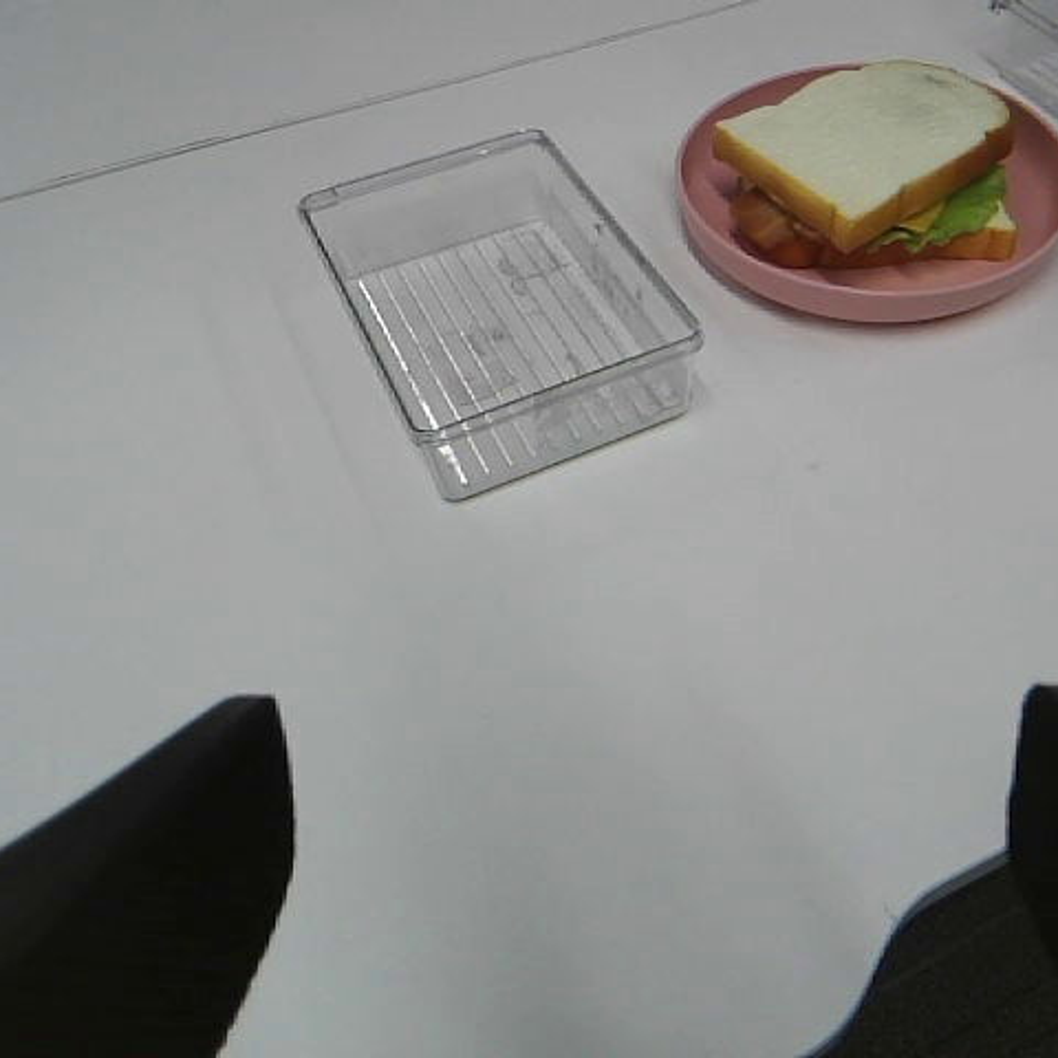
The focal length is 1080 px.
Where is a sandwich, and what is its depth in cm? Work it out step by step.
Position in the image: (876, 166)
Edge pixels: (736, 171), (1004, 156)
Span in the image = sqrt((1004 - 736)**2 + (171 - 156)**2) = 268 px
Real span ~ 13.4 cm
Depth = focal length * real span / span in the image = 1080 * 13.4 / 268 = 54.0 cm
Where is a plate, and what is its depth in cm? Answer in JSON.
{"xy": [924, 287], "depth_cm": 54.3}
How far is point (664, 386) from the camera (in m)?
0.48
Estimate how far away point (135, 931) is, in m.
0.09
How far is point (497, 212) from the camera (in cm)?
59.3
